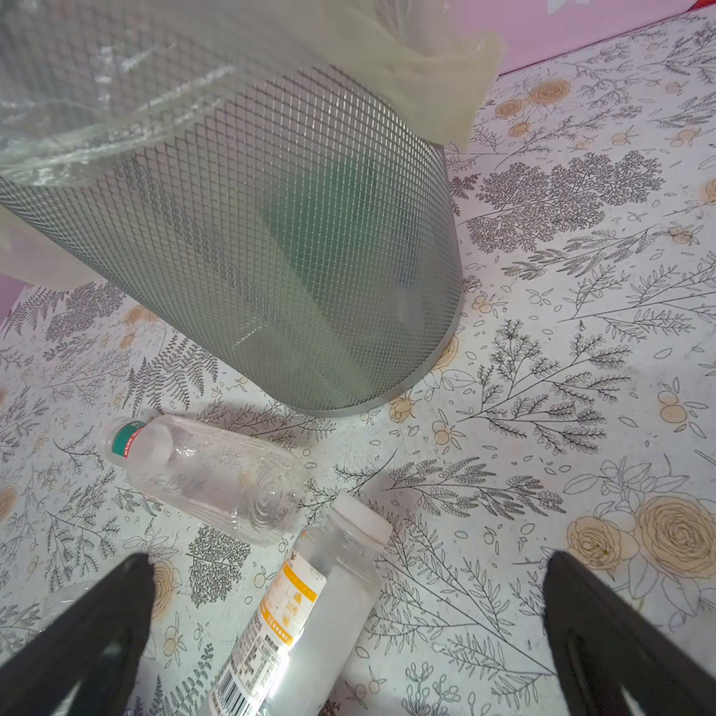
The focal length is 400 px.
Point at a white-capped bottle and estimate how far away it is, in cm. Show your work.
Location: (293, 647)
Opposite edges: (263, 598), (352, 648)
Span in the image = √((352 − 263)² + (648 − 598)²) = 102 px
Actual span ≈ 5.7 cm
Distance from the camera = focal length × actual span / span in the image = 400 × 5.7 / 102 = 22.4 cm
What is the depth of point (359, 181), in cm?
18.1
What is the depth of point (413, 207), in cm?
21.4
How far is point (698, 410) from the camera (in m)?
0.24
